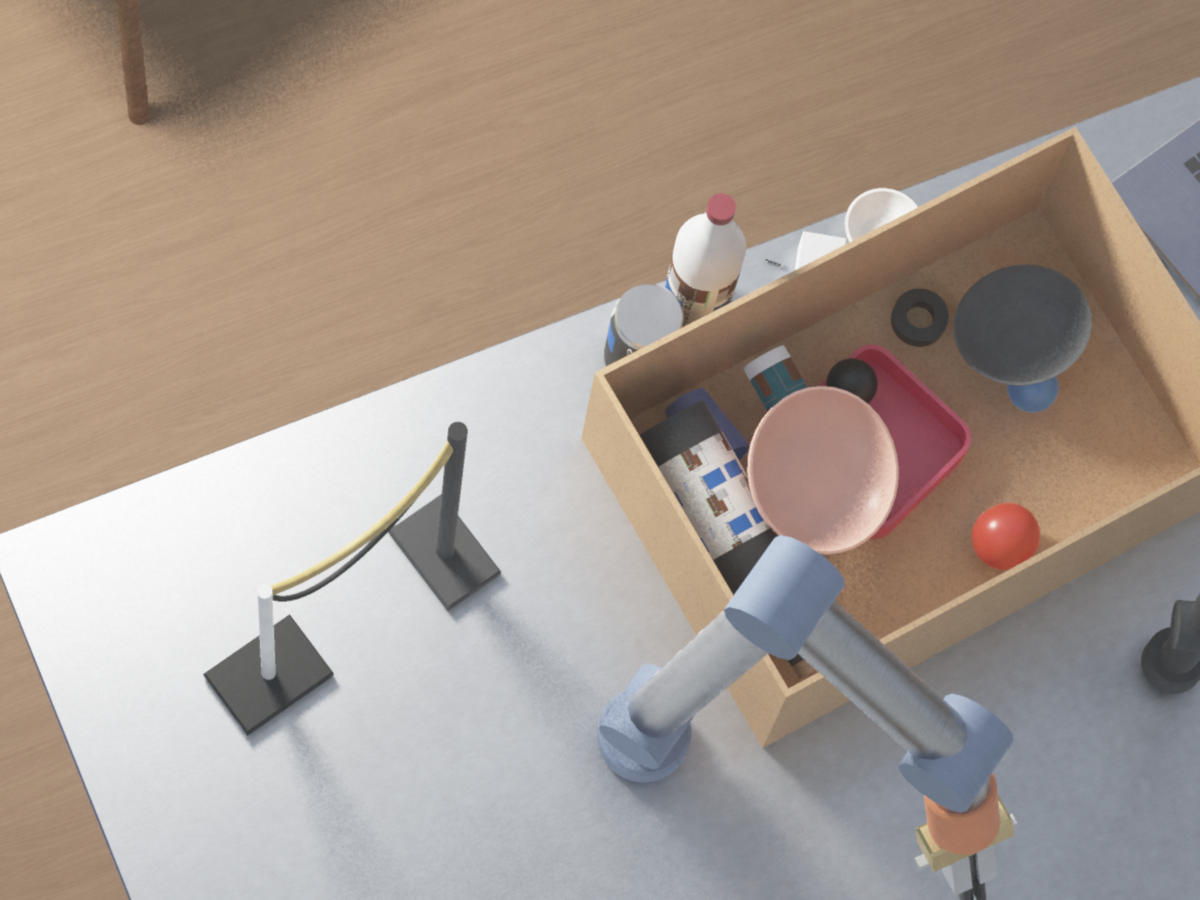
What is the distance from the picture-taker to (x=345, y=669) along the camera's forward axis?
163.23 inches

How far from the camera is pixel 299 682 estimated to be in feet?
13.525

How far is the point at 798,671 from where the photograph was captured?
410.9 cm

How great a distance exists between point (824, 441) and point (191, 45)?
1.301 meters

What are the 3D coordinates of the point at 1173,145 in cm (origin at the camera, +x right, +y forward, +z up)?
(65.6, 439.4, 34.8)

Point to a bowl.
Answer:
(1022,324)

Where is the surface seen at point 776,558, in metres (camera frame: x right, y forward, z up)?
(0.158, 3.429, -0.097)

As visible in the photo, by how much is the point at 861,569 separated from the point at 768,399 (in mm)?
216

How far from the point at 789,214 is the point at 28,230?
0.991 m

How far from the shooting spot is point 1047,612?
166.19 inches

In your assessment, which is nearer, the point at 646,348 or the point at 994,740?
the point at 994,740

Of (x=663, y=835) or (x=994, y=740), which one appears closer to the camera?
(x=994, y=740)

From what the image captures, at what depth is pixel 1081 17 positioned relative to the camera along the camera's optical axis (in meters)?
5.164

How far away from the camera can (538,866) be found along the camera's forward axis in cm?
409.3

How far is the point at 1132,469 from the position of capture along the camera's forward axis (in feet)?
14.032

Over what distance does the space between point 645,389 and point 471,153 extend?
0.948m

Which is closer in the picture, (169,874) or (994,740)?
(994,740)

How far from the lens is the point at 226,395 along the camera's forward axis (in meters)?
4.914
